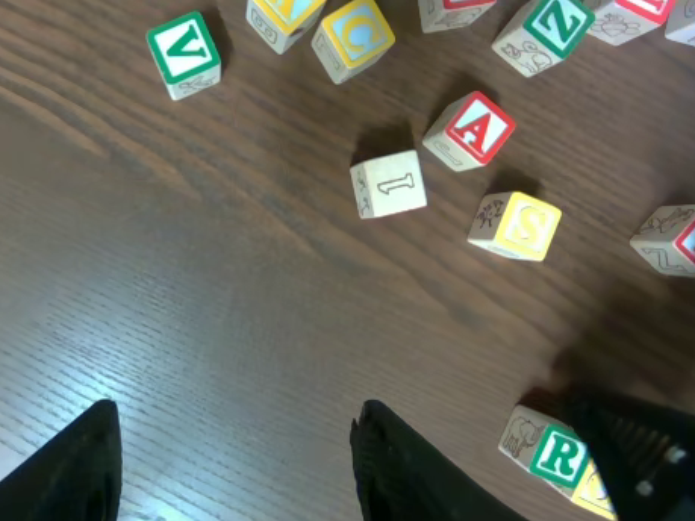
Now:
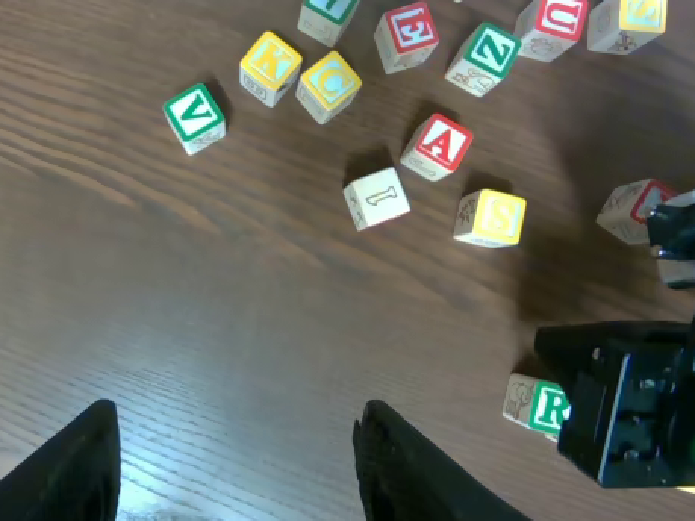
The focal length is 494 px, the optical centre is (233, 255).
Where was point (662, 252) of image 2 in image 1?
moved
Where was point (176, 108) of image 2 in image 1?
[163, 39]
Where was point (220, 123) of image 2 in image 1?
[215, 66]
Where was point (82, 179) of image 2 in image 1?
[40, 112]
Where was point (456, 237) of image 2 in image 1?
[471, 240]
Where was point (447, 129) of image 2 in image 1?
[486, 113]
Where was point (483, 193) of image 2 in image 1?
[514, 195]
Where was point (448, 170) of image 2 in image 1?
[479, 162]
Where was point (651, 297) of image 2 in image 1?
[671, 335]
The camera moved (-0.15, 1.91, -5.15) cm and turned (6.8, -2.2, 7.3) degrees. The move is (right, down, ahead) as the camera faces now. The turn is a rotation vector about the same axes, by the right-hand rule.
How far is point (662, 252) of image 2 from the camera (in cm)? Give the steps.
Same point in image 1: it moved, so can't triangulate
Depth by eye: about 21.4 cm
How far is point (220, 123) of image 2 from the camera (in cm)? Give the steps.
Same point in image 1: (215, 66)
Lens distortion: small
Without the rotation = (215, 66) rotated by (-6.8, 2.2, -7.3) degrees = (215, 133)
Disparity in y = 133 - 123 = 10 px
Pixels from centre = 133 - 255 = -122 px
Depth = (focal length * move down - pixels from centre * move ahead) / disparity = (494 * 1.91 - (-122) * (-5.15)) / 10 = (943.54 - 628.3) / 10 = 315.24 / 10 = 31.5 cm
